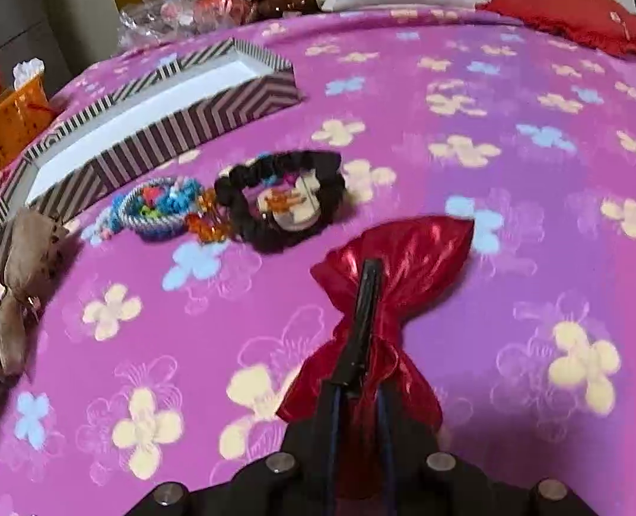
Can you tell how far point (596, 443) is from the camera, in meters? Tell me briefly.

Point (596, 443) has a depth from the camera of 0.091 m.

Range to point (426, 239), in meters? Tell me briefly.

Along the camera's viewing axis, point (426, 239) is 0.144 m out.

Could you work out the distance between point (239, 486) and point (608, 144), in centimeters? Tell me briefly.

The direct distance between point (239, 486) and point (608, 144) works out to 31.2 cm.

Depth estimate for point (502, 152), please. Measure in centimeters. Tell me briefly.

The camera is separated from point (502, 152) by 21.0 cm.

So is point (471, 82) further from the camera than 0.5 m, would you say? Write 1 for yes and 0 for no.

0

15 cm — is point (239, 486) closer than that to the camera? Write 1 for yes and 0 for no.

1

